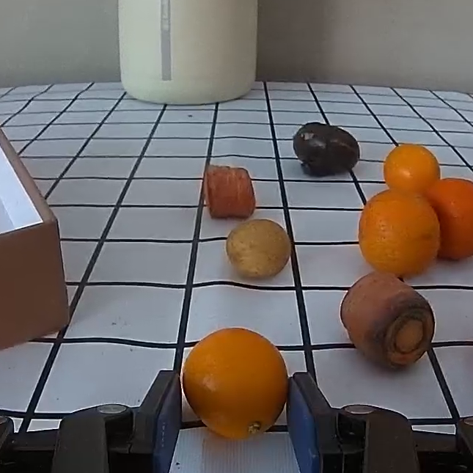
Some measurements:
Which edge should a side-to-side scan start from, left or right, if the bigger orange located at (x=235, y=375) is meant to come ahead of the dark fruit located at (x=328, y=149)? left
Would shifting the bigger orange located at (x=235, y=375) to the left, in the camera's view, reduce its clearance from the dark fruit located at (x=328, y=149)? no
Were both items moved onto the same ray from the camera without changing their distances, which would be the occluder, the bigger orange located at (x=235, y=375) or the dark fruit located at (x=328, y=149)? the bigger orange
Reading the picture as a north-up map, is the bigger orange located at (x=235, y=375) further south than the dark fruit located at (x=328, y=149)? yes
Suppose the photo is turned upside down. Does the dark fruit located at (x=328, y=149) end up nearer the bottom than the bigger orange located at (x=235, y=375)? yes
